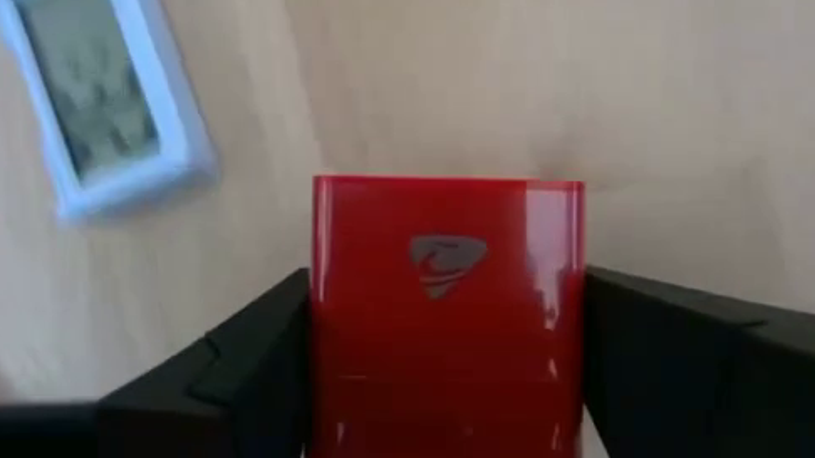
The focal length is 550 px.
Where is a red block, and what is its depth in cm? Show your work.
Pixel: (446, 275)
Opposite edges: (312, 339), (580, 345)
Span in the image = sqrt((580 - 312)^2 + (345 - 339)^2) = 268 px
Physical span: about 4.1 cm
Distance = focal length * physical span / span in the image = 550 * 4.1 / 268 = 8.4 cm
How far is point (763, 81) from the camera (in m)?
0.12
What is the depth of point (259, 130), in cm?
13.2
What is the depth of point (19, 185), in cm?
14.0
